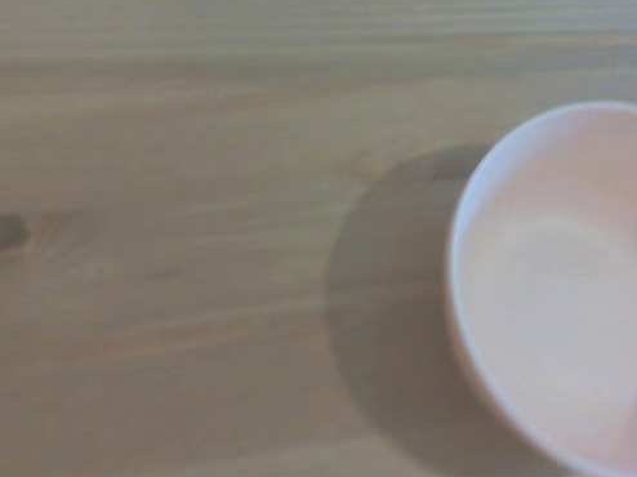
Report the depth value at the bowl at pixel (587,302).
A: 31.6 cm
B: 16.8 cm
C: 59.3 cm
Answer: A
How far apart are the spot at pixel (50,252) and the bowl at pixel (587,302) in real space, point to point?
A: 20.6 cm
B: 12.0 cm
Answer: A
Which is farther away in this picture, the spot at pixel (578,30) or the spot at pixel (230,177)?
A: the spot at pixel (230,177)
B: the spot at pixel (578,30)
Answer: B
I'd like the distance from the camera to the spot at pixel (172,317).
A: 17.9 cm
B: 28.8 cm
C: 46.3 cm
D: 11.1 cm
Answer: B
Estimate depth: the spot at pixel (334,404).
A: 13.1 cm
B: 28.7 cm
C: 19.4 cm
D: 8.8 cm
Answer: B
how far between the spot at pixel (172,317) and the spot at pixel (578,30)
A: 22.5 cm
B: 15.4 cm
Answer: A
